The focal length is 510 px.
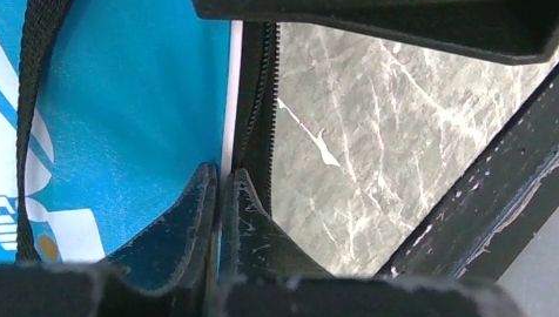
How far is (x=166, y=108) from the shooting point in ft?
0.519

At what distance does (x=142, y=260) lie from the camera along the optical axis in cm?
8.0

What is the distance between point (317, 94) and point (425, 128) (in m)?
0.103

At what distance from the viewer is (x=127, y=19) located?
152 millimetres

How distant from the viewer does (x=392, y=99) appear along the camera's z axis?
36.0 cm

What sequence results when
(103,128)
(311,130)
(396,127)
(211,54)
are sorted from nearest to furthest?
(211,54) < (103,128) < (311,130) < (396,127)

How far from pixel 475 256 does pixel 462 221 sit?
41 mm

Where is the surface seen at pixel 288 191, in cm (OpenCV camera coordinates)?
(0.6, 2.2, 34.6)

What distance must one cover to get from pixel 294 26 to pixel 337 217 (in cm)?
14.6

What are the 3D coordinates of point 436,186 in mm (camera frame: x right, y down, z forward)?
(124, 21, 413)

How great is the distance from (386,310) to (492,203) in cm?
45.2

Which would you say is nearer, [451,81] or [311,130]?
[311,130]

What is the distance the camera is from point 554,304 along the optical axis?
55.5cm

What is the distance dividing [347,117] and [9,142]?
0.686 feet

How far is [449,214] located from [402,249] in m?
0.050

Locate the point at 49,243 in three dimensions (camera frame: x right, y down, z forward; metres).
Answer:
(-0.100, 0.037, 0.218)

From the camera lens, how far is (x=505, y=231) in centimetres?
46.9

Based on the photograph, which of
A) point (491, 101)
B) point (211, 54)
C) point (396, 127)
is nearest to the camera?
point (211, 54)

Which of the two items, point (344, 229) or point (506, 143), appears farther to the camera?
point (506, 143)

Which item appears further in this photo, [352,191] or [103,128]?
[352,191]

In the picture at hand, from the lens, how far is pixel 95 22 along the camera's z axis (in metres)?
0.159

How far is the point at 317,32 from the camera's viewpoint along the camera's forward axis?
1.023 feet

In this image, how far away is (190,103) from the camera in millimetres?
151
